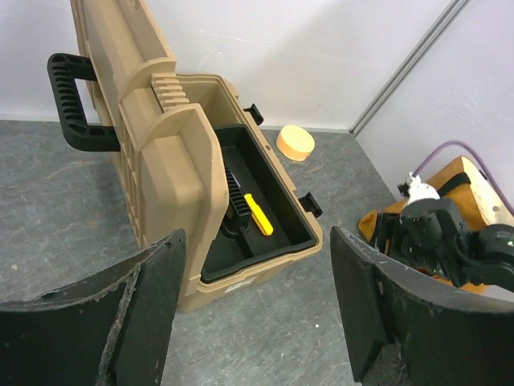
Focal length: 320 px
Q: lateral offset of the black inner tray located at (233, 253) from the end effector's fingertips. [cm] Use a full sentence. -> The lateral offset of the black inner tray from the gripper fingertips is 4.2 cm to the left.
How far into the scene is the black inner tray, counting from the camera in cm? Use a full sentence. -> The camera sees the black inner tray at a depth of 49.4 cm.
